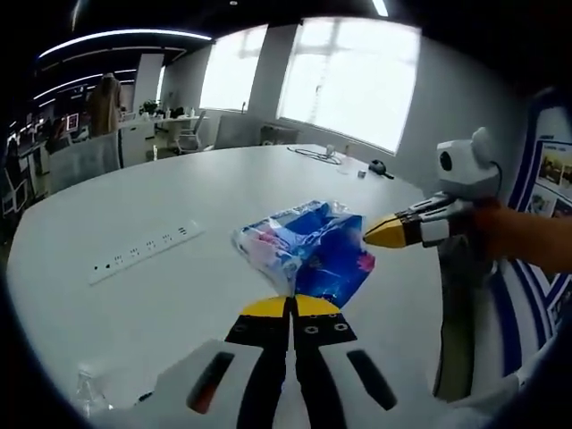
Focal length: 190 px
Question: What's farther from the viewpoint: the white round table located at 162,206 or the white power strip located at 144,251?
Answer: The white round table

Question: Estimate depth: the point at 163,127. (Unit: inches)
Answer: About 163.7 in

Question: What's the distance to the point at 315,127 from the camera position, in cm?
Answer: About 225.0 cm

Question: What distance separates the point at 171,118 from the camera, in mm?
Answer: About 2391 mm

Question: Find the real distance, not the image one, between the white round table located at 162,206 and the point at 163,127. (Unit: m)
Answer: About 5.617 m

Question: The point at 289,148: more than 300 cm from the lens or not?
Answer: Nope

